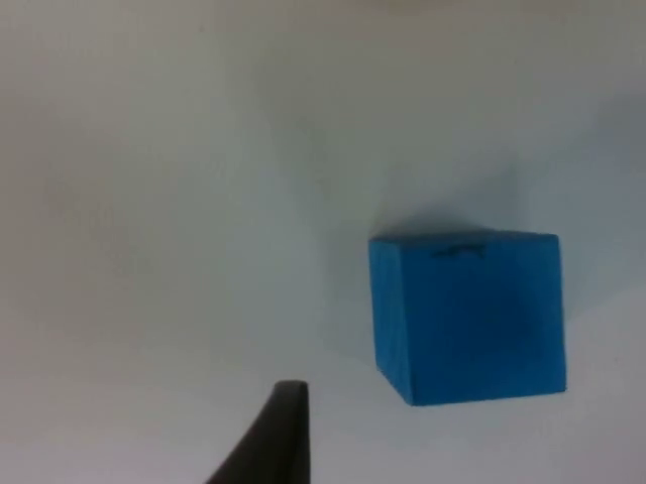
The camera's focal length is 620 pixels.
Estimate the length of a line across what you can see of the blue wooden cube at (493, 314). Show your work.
Real size ≈ 6.6 cm
Endpoints: (373, 322), (562, 310)
Size in the image = √((562 - 373)² + (322 - 310)²) = 189 px
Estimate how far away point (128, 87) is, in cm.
21.9
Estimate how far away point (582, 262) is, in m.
0.239
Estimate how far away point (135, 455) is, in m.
0.223
